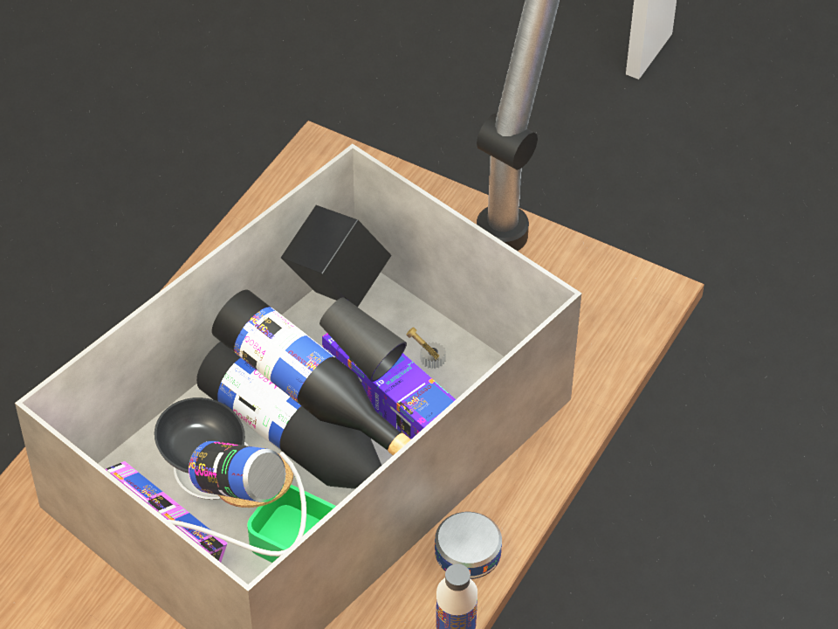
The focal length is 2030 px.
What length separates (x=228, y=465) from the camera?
8.202ft

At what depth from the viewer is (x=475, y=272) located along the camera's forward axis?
2.721m

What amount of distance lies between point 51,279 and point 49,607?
1.401m

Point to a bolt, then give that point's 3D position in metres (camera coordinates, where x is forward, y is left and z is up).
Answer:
[422,342], at (2.761, -0.004, -0.039)

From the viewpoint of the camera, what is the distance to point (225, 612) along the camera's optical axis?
2.387 m

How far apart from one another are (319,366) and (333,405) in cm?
5.4

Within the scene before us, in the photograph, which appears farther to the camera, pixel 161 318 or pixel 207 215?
pixel 207 215

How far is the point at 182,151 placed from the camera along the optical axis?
4.071 meters

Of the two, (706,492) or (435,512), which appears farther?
(706,492)

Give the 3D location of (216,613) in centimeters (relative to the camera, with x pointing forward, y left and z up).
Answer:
(240.9, 24.0, -35.5)

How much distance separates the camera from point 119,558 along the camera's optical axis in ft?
8.324

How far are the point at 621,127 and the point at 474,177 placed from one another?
33.3 cm

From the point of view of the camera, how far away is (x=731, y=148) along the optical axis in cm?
408.4

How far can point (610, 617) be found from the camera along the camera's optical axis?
337.4 centimetres

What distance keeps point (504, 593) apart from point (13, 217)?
1.746 metres

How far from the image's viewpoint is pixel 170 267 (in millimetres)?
3870

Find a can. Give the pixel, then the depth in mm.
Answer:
(469,542), 2560 mm

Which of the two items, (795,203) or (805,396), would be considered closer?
(805,396)

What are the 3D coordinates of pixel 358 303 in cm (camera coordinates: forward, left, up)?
(269.6, 8.1, 1.4)
